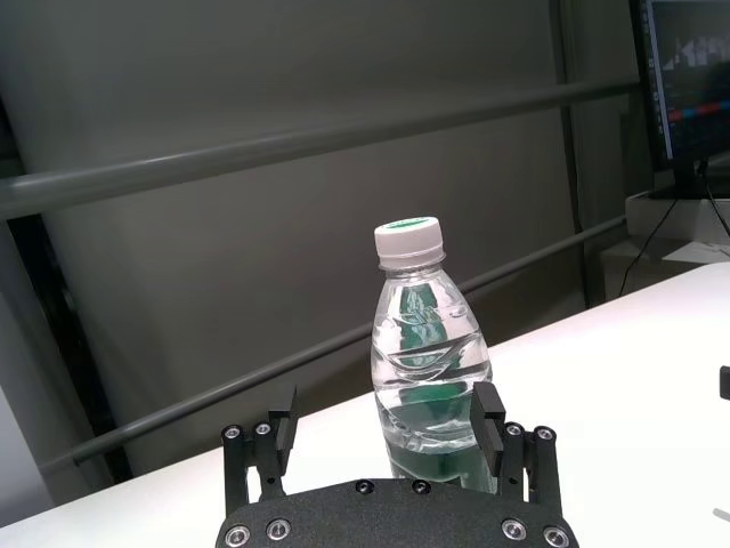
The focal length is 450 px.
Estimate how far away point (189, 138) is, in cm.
76.4
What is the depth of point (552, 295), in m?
1.267
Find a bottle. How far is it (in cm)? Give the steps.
Pixel: (428, 343)
Edge pixels: (371, 359), (487, 353)
Span in the image = sqrt((487 - 371)^2 + (359 - 353)^2) = 116 px
True span: about 5.7 cm
Depth = focal length * true span / span in the image = 450 * 5.7 / 116 = 22.1 cm
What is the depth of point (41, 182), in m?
0.530
